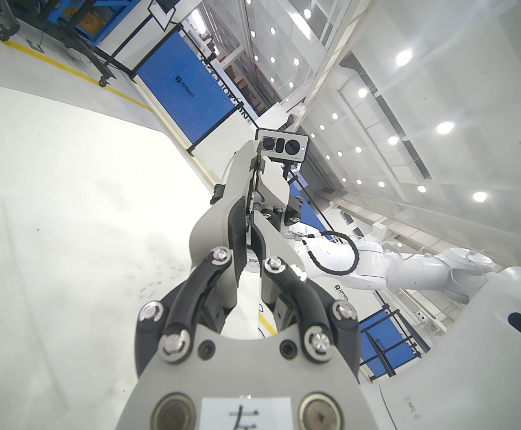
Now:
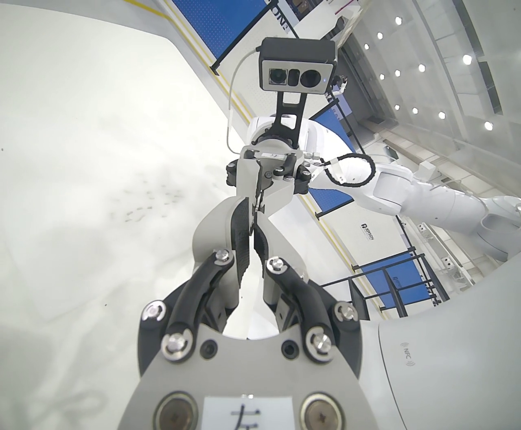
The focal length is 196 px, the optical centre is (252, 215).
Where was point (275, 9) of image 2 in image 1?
[241, 109]
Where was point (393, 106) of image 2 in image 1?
[340, 179]
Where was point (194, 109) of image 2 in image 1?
[187, 190]
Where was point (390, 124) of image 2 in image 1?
[341, 193]
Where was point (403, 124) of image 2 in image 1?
[351, 193]
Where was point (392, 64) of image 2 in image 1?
[334, 147]
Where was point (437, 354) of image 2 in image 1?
[437, 400]
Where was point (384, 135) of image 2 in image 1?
[337, 202]
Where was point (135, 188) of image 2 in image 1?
[146, 264]
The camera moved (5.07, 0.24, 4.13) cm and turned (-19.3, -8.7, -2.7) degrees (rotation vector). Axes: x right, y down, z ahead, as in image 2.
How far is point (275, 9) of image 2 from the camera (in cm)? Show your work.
In image 1: (241, 109)
Lens distortion: too large to triangulate
Estimated depth ~ 217.4 cm
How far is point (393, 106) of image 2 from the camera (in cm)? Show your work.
In image 1: (340, 179)
Lens distortion: too large to triangulate
Estimated depth ~ 604.6 cm
